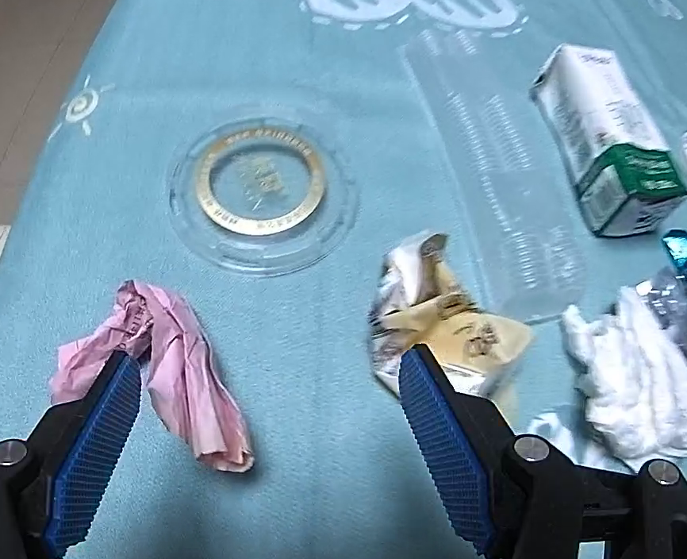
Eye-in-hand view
Find the distance between pixel <27, 52> and the camera. Round it. Reply in plain English. It's roughly 123 cm from the lens.
What is the depth value of pixel <635, 471>? Round it. Reply in plain English. Somewhere near 18 cm.
is pixel <86, 70> more distant from the lens than pixel <64, 330> yes
Could you tell me how far apart pixel <552, 287> and pixel <392, 63> really are? Round it. Reply in plain English. Estimated: 15 cm.
Give me the range from the camera to pixel <552, 287>. Round it. Reply in plain English. Depth: 19 cm.
Of pixel <585, 95> and pixel <392, 63>, which lies nearer to the camera? Reply in plain English. Pretty sure it's pixel <585, 95>.
Kindly provide the distance between pixel <27, 52> and pixel <86, 70>. Round it. Reply in plain English. It's about 146 cm.
